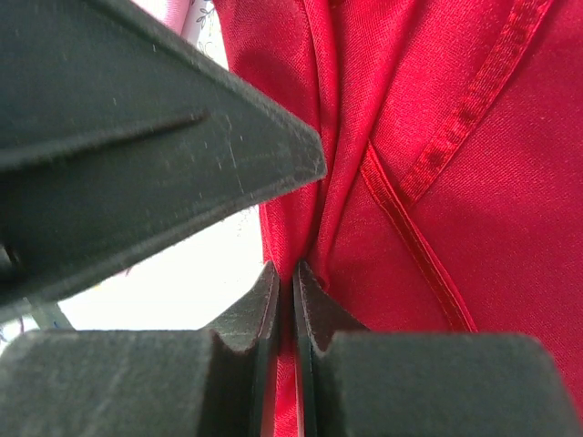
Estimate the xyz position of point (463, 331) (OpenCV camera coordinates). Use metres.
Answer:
(0.058, 0.037, 0.119)

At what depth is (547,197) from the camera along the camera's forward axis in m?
0.093

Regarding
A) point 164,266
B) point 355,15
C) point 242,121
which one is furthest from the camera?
point 164,266

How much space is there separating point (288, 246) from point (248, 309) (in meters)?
0.039

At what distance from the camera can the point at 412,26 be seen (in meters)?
0.099

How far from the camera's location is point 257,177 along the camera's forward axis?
8.5 cm

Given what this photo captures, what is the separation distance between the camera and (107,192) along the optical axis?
2.67 inches

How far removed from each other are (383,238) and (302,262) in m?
0.033

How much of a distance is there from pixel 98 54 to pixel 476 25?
0.089m

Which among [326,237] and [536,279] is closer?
[536,279]

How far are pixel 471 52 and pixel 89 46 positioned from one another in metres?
0.090

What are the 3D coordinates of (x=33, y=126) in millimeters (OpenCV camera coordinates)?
(-44, -17, 61)

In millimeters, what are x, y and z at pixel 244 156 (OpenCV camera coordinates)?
(-11, -15, 82)

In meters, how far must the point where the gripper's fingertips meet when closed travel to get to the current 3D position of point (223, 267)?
0.057

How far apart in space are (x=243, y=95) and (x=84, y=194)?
0.039 metres

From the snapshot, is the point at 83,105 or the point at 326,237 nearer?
the point at 83,105

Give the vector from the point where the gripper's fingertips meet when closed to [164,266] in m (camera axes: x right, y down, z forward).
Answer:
(-0.082, 0.010, 0.086)

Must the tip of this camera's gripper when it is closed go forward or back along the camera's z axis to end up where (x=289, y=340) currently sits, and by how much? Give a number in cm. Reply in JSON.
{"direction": "back", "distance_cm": 2.9}

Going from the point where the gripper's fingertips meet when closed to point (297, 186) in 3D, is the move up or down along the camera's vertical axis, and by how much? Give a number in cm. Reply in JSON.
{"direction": "up", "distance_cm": 2.8}

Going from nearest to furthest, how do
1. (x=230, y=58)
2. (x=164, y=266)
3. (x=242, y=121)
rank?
1. (x=242, y=121)
2. (x=230, y=58)
3. (x=164, y=266)

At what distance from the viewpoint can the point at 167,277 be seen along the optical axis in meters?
0.236

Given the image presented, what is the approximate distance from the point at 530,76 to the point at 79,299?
41.1cm

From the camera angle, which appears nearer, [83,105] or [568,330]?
[83,105]

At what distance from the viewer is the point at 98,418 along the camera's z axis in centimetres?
2.9

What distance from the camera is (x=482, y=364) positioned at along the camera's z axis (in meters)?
0.032

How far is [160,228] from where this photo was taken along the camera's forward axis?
73mm

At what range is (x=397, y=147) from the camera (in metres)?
0.111
